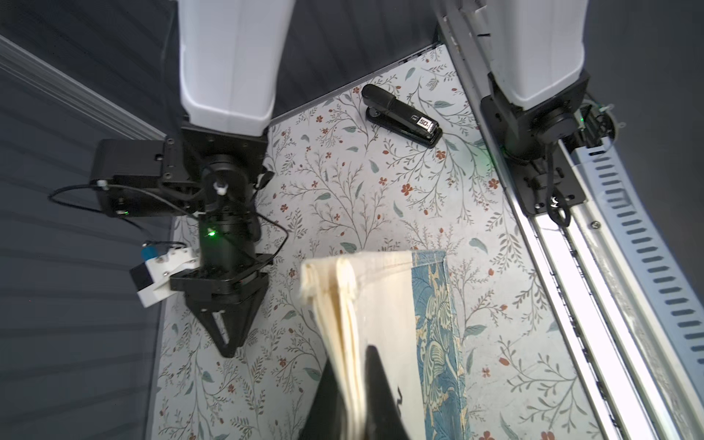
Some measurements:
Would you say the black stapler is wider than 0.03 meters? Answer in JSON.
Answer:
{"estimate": true}
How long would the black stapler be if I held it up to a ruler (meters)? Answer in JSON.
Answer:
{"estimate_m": 0.153}
